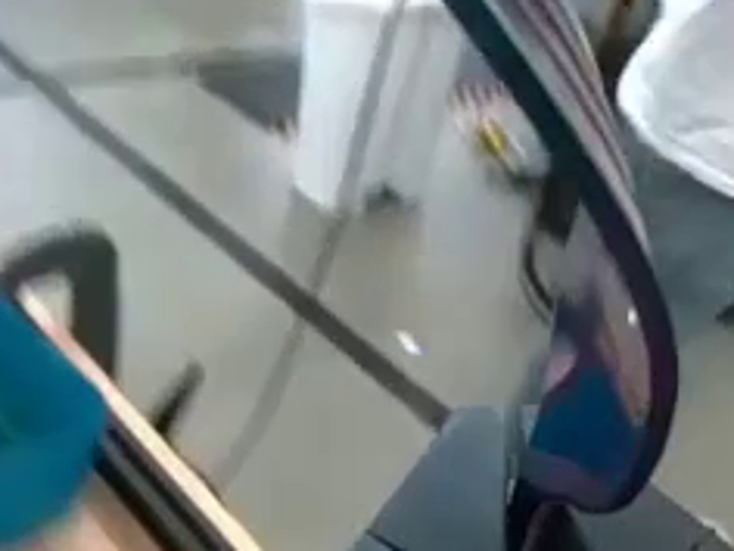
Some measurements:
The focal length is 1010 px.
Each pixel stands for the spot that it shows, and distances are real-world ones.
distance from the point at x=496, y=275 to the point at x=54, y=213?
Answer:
~1.03 meters
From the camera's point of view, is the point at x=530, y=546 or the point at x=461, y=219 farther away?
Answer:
That's the point at x=461, y=219.
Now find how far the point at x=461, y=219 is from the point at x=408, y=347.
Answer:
0.63 meters
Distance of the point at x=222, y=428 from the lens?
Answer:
That's 1.81 meters.
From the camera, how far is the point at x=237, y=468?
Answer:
Around 1.72 meters.
